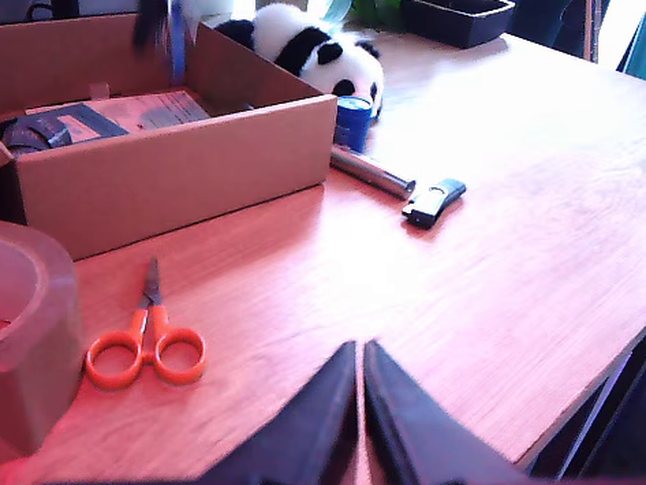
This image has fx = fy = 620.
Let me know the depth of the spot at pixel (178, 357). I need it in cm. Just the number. 29.7
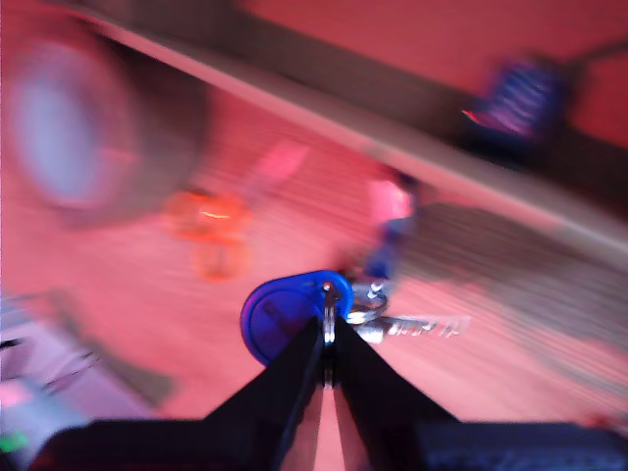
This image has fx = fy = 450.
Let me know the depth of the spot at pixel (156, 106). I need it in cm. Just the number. 21.5
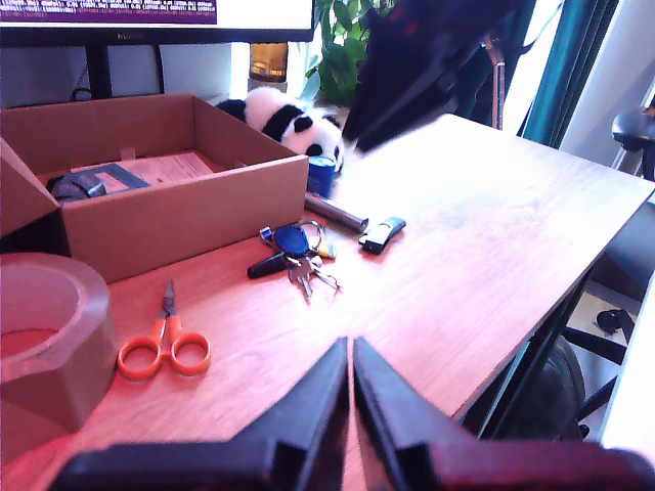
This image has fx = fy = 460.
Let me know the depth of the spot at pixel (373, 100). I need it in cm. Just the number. 32.9
